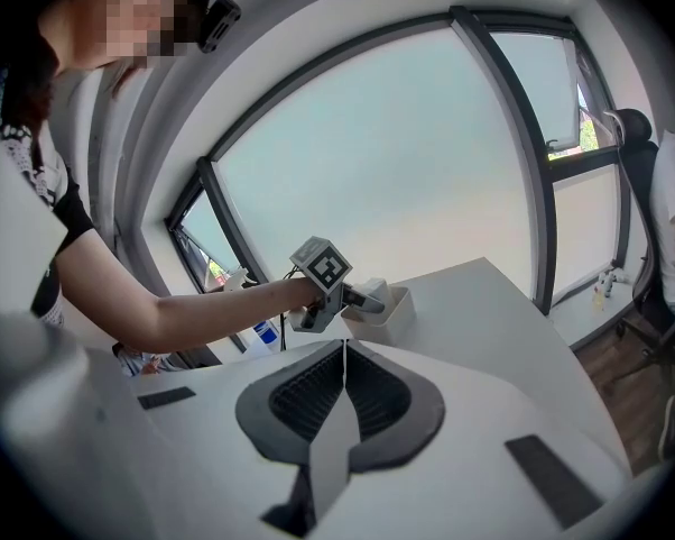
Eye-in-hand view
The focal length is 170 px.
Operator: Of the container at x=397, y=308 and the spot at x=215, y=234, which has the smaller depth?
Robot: the container at x=397, y=308
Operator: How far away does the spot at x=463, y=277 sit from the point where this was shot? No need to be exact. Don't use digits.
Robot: fifteen inches
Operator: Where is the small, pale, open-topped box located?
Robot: It is on the white table, next to the person's hand.
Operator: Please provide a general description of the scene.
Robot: A person on the left reaches across a white surface in a room with large, dark-framed windows, with a device bearing a black-and-white marker at the hand. Dark gripper jaws appear in the foreground. An office chair stands on the right.
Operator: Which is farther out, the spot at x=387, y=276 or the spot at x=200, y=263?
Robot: the spot at x=200, y=263
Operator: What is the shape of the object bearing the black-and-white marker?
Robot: It is shaped like a cube.
